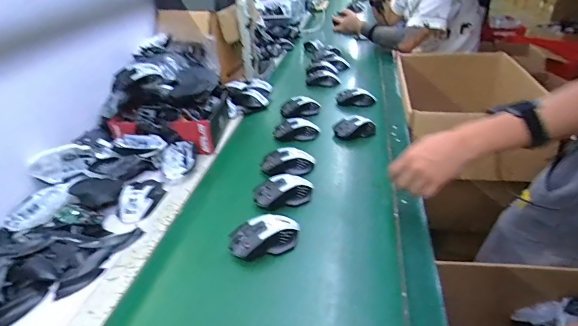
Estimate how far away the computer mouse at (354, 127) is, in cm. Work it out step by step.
Endpoints: (333, 130), (375, 124)
Real span ≈ 10.8 cm
Span in pixels = sqrt((375 - 333)^2 + (130 - 124)^2) = 42 px
Focal length ≈ 350 px
Distance = focal length * real span / span in pixels = 350 * 10.8 / 42 = 90.0 cm
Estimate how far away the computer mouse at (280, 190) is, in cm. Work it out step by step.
Endpoints: (253, 196), (313, 186)
Real span ≈ 11.7 cm
Span in pixels = sqrt((313 - 253)^2 + (196 - 186)^2) = 61 px
Distance = focal length * real span / span in pixels = 350 * 11.7 / 61 = 67.1 cm
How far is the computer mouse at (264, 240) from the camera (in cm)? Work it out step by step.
Endpoints: (229, 243), (299, 228)
Real span ≈ 11.9 cm
Span in pixels = sqrt((299 - 229)^2 + (243 - 228)^2) = 72 px
Distance = focal length * real span / span in pixels = 350 * 11.9 / 72 = 57.8 cm
